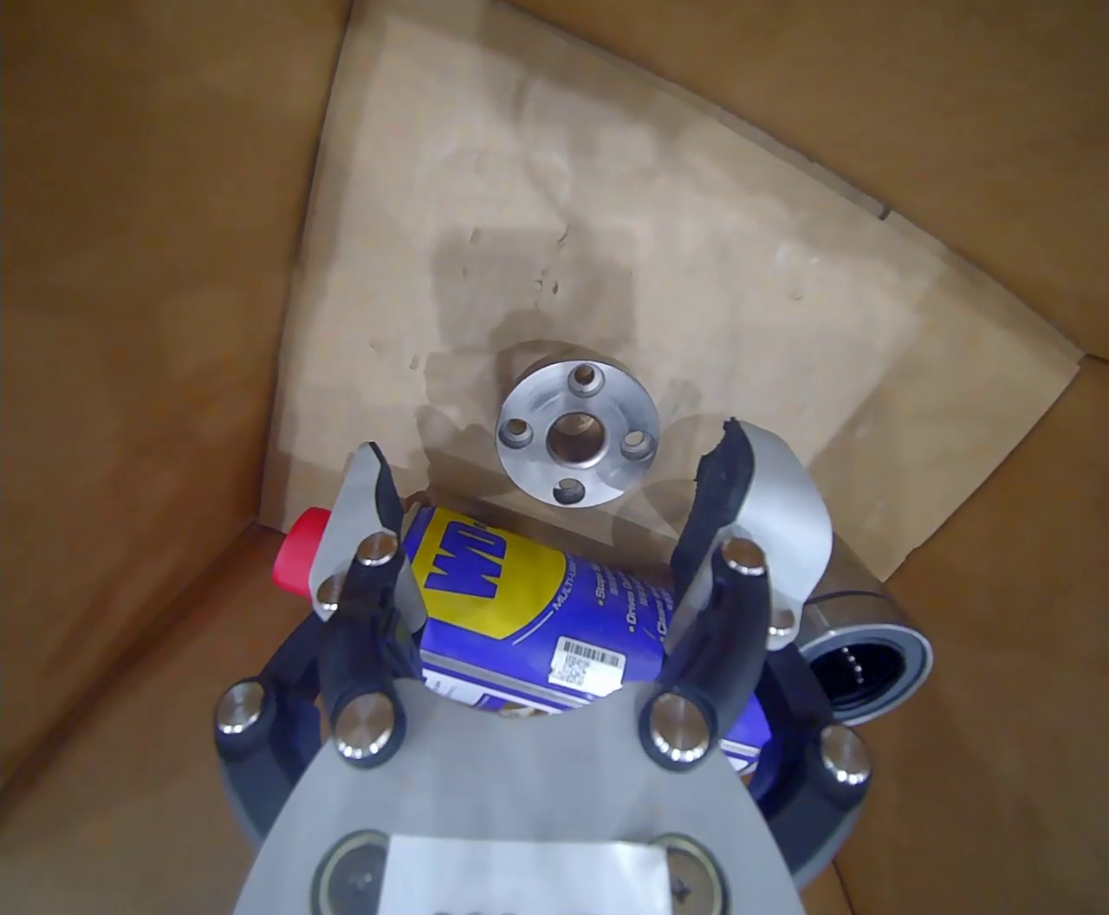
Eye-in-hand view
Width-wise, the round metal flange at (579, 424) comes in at 5.6cm.
